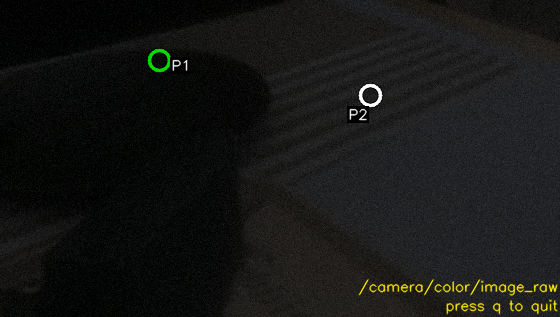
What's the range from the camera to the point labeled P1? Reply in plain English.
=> Roughly 52.3 centimeters.
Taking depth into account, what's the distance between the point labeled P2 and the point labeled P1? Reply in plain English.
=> It comes to 16.7 centimeters.
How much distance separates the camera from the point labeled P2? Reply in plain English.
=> The camera is 48.9 centimeters from the point labeled P2.
